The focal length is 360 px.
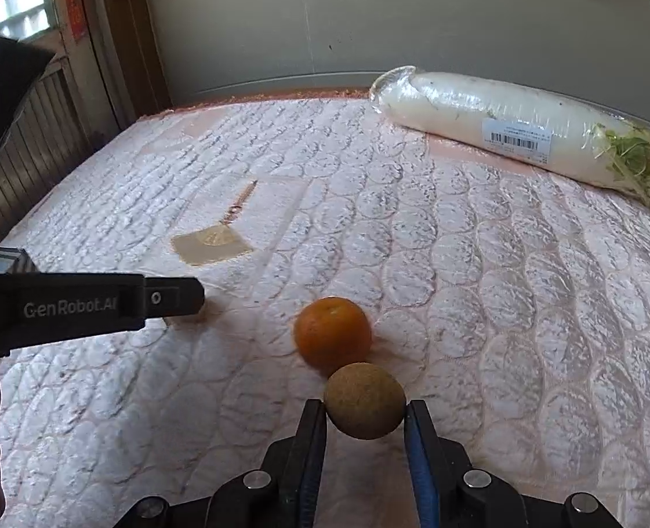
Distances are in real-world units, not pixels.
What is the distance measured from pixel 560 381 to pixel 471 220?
12.4 cm

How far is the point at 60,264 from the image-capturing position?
268mm

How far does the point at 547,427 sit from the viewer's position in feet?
0.382

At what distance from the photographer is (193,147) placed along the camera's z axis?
397mm

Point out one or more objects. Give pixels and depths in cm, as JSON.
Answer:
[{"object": "brown fruit", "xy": [365, 401], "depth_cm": 10.7}, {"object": "orange", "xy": [334, 334], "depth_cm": 14.2}]

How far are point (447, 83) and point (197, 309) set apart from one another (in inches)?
10.86

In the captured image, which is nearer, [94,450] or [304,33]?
[94,450]

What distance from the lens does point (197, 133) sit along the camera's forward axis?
43.6 centimetres

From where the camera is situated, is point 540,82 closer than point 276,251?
No

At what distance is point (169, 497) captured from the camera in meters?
0.118

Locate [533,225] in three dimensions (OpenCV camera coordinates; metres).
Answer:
(0.140, -0.031, 0.213)

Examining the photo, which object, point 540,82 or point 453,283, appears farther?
point 540,82

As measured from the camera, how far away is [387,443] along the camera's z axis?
0.126 m

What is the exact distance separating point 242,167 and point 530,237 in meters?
0.253

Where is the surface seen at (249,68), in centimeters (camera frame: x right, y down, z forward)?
(-16.7, -42.2, 67.2)

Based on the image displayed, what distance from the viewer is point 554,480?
99mm

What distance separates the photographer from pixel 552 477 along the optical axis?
100mm

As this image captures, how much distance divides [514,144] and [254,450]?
0.291m
